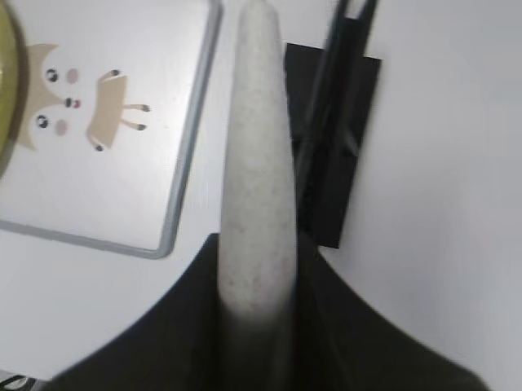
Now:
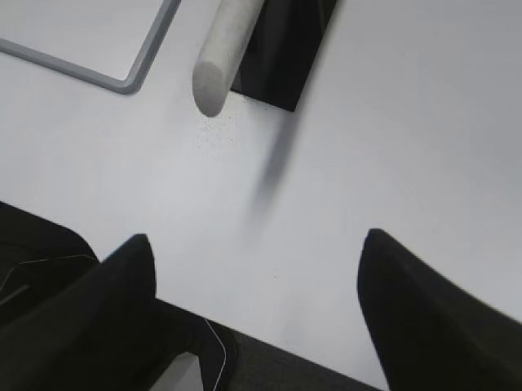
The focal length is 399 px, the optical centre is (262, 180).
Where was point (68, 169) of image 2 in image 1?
hidden
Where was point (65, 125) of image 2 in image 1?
[105, 299]
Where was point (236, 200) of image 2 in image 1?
hidden
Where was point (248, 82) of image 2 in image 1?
hidden
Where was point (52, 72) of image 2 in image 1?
[76, 245]
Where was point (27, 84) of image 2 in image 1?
[55, 262]
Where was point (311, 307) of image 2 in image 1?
out of view
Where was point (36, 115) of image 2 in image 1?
[74, 293]
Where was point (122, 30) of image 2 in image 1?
[136, 190]
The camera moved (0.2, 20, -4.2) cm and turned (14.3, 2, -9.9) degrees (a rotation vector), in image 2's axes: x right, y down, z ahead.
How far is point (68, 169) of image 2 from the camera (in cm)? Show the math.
In image 1: hidden, so can't triangulate
Depth ≈ 33.4 cm
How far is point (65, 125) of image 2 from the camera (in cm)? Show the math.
In image 1: (105, 299)
Lens distortion: small
Without the rotation = (105, 299) rotated by (-14.3, -2, 9.9) degrees = (41, 386)
Parallax in y = 386 - 125 = 261 px
Pixels from centre = 386 - 180 = 206 px
Depth = (focal length · move down - pixels from centre · move ahead) / parallax = (399 · 20 - 206 · (-4.2)) / 261 = (7980 - (-865.2)) / 261 = 8845.2 / 261 = 33.9 cm
